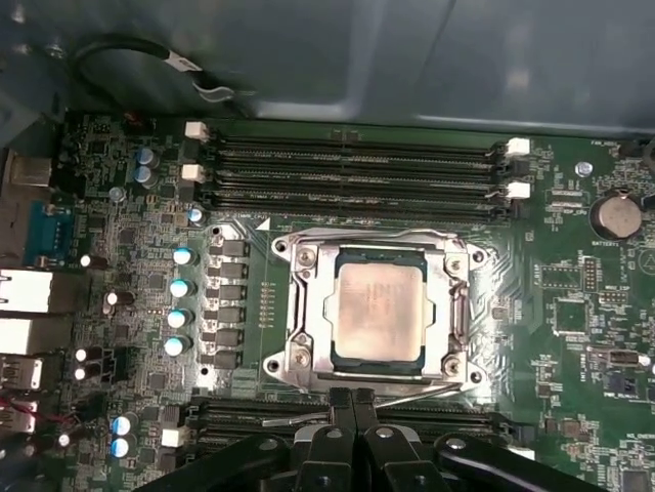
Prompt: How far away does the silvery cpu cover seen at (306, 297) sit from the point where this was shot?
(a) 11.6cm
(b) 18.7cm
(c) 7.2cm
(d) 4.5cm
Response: b

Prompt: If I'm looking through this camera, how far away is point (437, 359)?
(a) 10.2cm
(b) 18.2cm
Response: b

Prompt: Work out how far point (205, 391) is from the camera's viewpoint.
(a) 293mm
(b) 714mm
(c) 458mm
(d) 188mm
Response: d

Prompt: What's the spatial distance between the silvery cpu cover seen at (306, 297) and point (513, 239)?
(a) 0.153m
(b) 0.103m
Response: b

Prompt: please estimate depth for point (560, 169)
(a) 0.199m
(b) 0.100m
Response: a

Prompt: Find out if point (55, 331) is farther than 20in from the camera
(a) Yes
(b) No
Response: b

